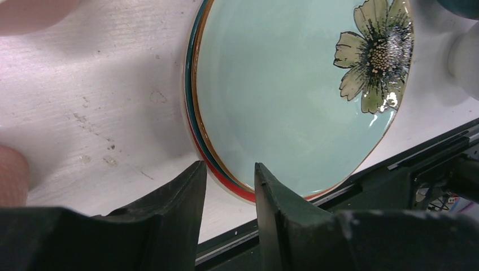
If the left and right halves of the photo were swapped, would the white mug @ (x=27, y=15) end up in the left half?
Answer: no
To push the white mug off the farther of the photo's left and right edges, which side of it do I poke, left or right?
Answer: left
